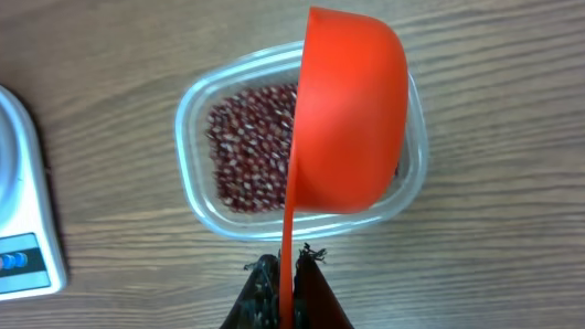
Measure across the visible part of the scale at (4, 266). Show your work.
Real size ≈ 20.4 cm
Edge pixels: (5, 89), (5, 299)
Apparent size = 299 - 89 = 210 px
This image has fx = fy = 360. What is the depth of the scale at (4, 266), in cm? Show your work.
Distance = focal length · real size / apparent size = 360 · 20.4 / 210 = 35.0 cm
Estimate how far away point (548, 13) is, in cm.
26.1
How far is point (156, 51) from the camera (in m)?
0.324
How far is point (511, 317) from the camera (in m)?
0.270
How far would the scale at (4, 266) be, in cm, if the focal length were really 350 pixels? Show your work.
Distance = focal length · real size / apparent size = 350 · 20.4 / 210 = 34.0 cm
